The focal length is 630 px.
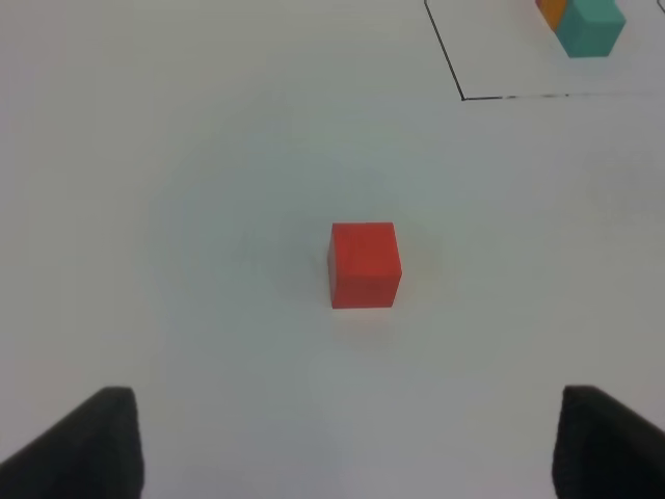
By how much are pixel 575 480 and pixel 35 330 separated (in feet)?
1.100

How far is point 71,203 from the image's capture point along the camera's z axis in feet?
1.417

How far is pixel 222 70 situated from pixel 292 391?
29.5 centimetres

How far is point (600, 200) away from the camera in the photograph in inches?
18.55

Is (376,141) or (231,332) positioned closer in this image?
(231,332)

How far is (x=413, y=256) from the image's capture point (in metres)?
0.428

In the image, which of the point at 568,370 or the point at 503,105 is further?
the point at 503,105

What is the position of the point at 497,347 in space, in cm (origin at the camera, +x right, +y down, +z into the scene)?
(9.8, 5.8, 39.1)

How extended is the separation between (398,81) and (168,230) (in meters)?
0.238

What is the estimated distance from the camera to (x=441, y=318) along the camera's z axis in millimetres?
400

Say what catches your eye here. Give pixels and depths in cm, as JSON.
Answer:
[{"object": "red cube", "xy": [365, 265], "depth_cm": 37.2}]

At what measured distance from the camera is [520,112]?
0.523 meters

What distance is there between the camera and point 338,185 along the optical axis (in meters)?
0.461

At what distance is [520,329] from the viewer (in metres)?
0.400

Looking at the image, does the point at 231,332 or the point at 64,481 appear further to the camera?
the point at 231,332

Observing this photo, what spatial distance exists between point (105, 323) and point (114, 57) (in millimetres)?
259

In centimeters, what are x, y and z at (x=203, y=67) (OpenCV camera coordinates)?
(-11.3, -15.6, 53.0)

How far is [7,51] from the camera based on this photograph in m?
0.523
